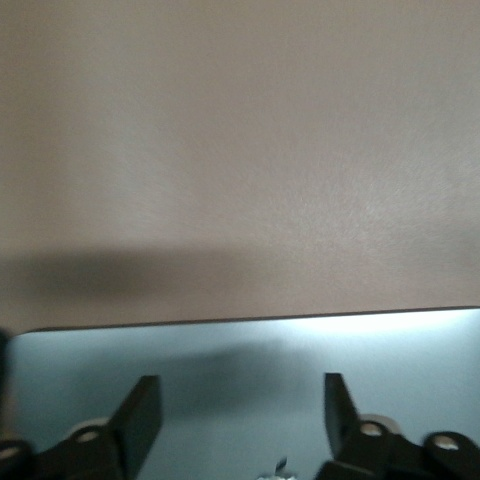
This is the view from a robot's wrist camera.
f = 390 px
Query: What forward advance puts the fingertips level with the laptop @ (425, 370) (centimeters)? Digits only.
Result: 8.0
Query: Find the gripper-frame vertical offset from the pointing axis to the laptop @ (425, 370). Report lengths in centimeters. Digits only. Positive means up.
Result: -2.6
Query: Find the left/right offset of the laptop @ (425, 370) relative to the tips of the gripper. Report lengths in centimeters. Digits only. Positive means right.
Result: 11.1
